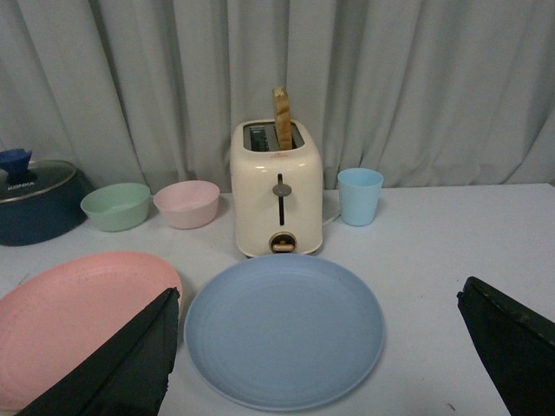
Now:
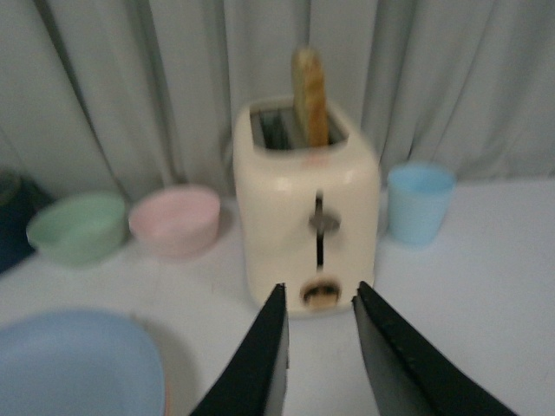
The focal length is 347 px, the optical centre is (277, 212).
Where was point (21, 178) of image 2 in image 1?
[76, 169]
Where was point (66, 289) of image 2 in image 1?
[107, 245]
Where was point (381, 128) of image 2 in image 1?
[339, 143]
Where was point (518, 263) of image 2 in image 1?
[426, 238]
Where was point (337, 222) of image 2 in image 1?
[290, 190]
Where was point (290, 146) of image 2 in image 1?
[269, 150]
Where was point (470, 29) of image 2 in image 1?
[394, 78]
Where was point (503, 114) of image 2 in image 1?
[426, 137]
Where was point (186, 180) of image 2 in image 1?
[195, 177]
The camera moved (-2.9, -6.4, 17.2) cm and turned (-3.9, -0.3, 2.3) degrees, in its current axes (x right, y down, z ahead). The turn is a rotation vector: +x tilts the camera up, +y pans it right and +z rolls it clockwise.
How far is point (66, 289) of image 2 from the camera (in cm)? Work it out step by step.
In image 1: (107, 245)
Lens distortion: small
Without the rotation = (107, 245) rotated by (3.9, 0.3, -2.3) degrees = (111, 228)
Parallax in y = 228 - 289 = -61 px
Pixels from centre = 228 - 212 = 16 px
Depth = (focal length · move down - pixels from centre · move ahead) / parallax = (347 · (-6.4) - 16 · 17.2) / (-61) = (-2220.8 - 275.2) / (-61) = -2496 / (-61) = 40.9 cm
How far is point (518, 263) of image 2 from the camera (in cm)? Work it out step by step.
In image 1: (426, 238)
Lens distortion: small
Without the rotation = (426, 238) rotated by (3.9, 0.3, -2.3) degrees = (428, 208)
Parallax in x = 428 - 518 = -90 px
Pixels from centre = 428 - 277 = 151 px
Depth = (focal length · move right - pixels from centre · move ahead) / parallax = (347 · (-2.9) - 151 · 17.2) / (-90) = (-1006.3 - 2597.2) / (-90) = -3603.5 / (-90) = 40.0 cm
